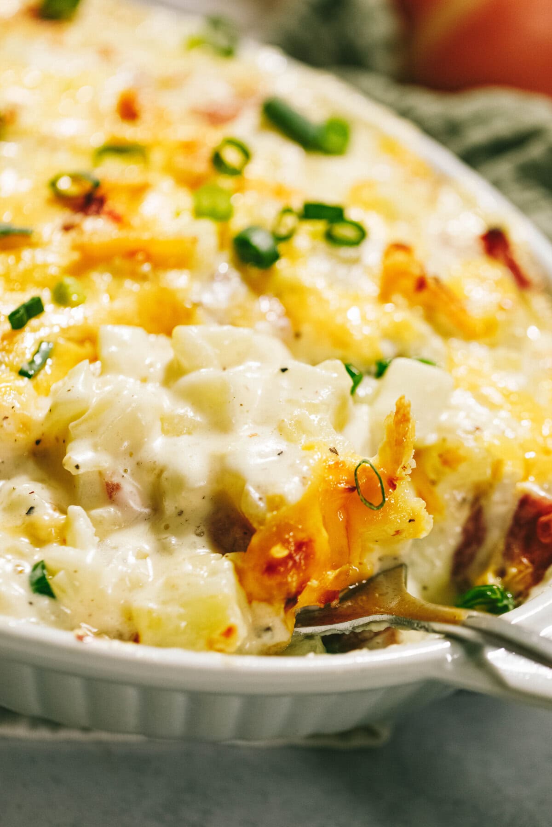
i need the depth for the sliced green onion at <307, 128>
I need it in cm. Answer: 38.4
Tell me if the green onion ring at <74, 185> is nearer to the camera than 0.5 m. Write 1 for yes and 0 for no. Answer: 1
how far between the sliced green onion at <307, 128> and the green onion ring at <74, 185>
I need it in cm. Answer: 9.5
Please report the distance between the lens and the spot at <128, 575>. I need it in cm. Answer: 25.8
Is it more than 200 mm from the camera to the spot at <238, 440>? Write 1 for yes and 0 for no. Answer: 1
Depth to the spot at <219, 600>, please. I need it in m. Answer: 0.251
